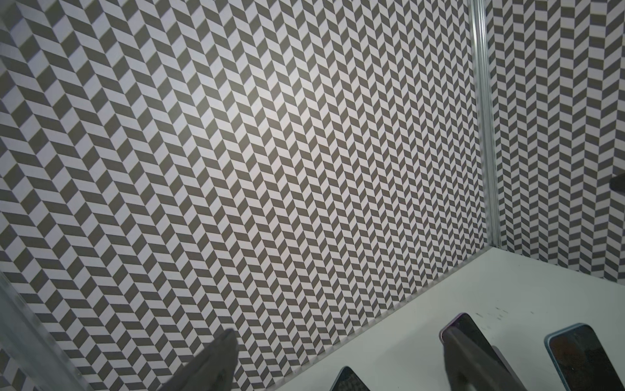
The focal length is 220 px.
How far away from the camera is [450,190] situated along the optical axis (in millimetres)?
693

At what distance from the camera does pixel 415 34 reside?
59.5 centimetres

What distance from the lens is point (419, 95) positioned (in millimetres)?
621

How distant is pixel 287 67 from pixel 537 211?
2.745ft

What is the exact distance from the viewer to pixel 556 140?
0.545 m

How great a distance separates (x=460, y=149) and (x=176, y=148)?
787mm

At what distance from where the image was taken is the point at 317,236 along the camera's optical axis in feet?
1.875

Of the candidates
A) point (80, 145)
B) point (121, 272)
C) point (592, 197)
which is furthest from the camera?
point (592, 197)

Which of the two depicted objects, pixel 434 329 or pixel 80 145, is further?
pixel 434 329

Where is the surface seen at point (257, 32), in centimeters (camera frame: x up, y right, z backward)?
(30.9, -10.6, -49.3)

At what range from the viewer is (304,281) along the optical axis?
57.2 cm

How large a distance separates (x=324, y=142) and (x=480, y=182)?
59.9 centimetres

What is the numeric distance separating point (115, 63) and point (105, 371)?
21.71 inches

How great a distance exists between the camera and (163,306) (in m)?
0.491

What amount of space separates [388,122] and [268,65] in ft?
1.063

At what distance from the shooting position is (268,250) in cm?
54.1

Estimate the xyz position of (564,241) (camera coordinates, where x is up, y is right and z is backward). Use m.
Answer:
(-0.127, 0.772, -0.577)

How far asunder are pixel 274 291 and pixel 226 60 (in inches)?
19.25

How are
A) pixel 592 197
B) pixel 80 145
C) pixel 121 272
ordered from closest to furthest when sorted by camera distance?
pixel 80 145
pixel 121 272
pixel 592 197

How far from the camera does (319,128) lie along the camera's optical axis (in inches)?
21.51

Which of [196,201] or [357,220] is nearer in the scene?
[196,201]

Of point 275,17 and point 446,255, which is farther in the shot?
point 446,255

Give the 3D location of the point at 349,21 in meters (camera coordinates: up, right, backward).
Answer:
(0.378, 0.093, -0.541)
